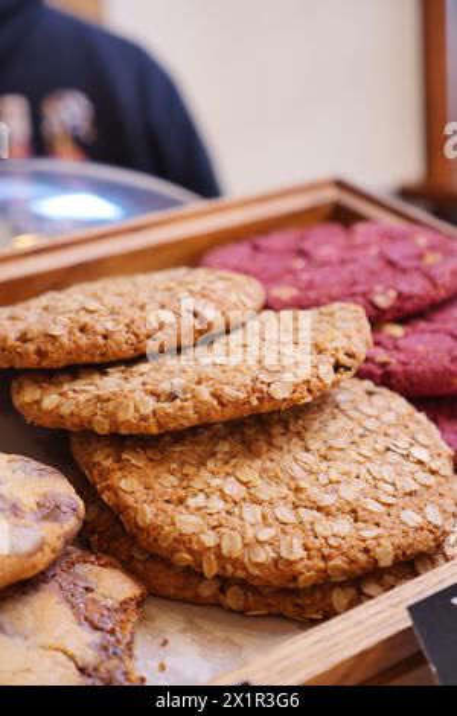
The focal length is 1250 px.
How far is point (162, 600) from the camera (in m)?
0.355
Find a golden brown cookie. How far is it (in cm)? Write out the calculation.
Position in the image: (207, 377)
Endpoints: (25, 416), (369, 340)
Span in the image = √((369 − 25)² + (416 − 340)²) = 352 px
Physical span ≈ 10.0 cm
Distance from the camera = focal length × physical span ÷ span in the image = 1250 × 10.0 ÷ 352 = 35.5 cm
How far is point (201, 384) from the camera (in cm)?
34.8
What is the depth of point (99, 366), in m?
0.374
